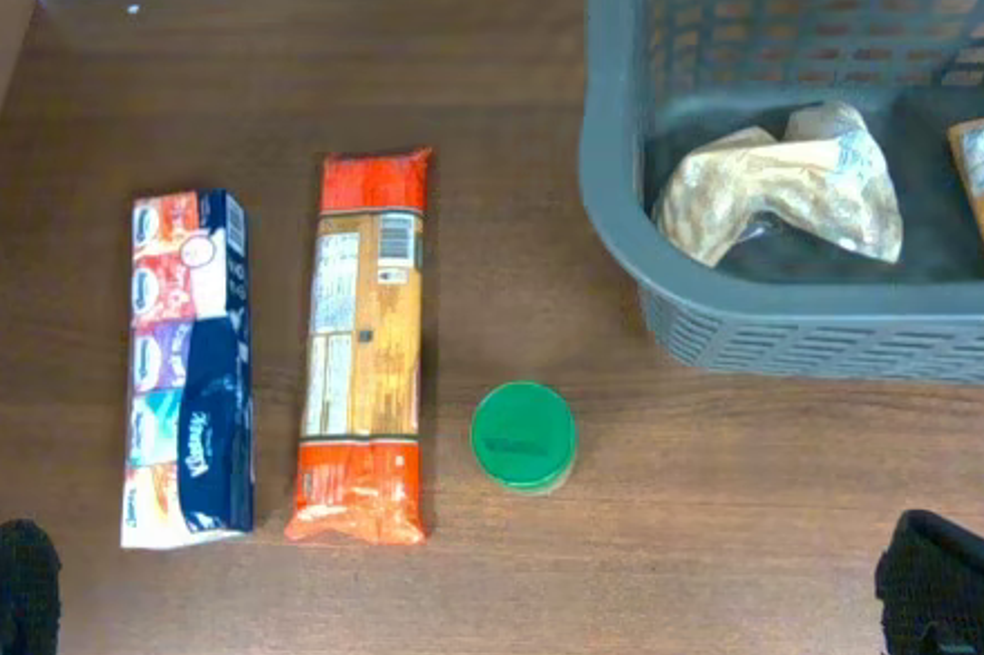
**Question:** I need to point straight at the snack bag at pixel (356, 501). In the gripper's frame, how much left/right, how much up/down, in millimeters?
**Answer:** 109 mm left, 272 mm down

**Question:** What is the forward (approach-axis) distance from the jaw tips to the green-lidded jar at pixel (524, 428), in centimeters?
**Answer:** 30.3 cm

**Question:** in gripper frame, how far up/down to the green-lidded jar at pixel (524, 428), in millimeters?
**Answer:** 195 mm down

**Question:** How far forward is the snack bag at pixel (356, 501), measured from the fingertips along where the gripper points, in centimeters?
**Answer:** 32.2 cm

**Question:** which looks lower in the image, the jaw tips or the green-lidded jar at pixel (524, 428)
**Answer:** the jaw tips

